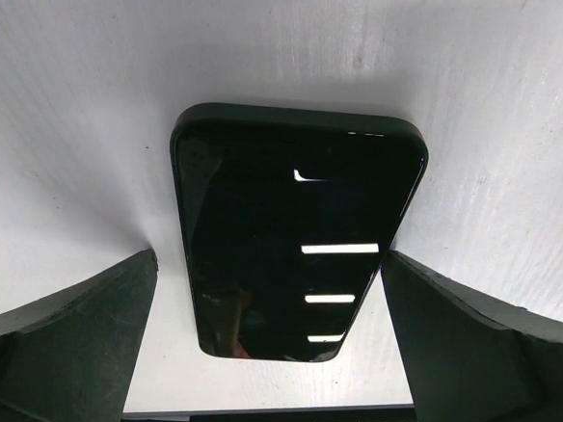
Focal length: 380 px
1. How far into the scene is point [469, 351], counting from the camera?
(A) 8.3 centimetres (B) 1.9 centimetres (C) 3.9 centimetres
A
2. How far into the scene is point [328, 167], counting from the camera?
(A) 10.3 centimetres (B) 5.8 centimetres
A
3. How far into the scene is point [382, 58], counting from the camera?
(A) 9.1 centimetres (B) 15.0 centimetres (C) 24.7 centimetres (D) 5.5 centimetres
A
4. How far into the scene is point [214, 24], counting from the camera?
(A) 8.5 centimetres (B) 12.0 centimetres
A
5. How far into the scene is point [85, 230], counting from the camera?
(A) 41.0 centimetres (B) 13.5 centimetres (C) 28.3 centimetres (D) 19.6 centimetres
B
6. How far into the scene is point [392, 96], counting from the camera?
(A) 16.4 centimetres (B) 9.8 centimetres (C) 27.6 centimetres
B
